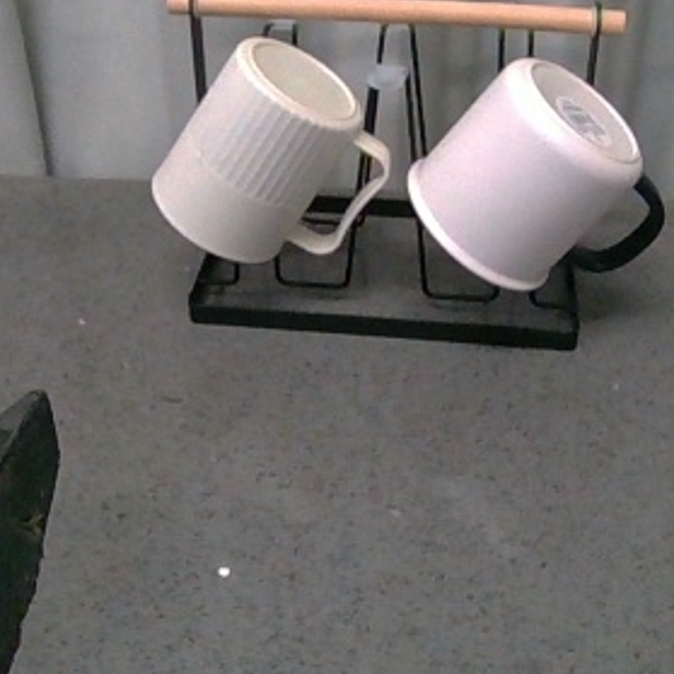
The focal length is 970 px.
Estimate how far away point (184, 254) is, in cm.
62.5
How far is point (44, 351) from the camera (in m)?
0.540
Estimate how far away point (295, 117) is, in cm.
46.8
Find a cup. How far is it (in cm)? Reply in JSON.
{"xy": [264, 141], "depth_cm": 47.6}
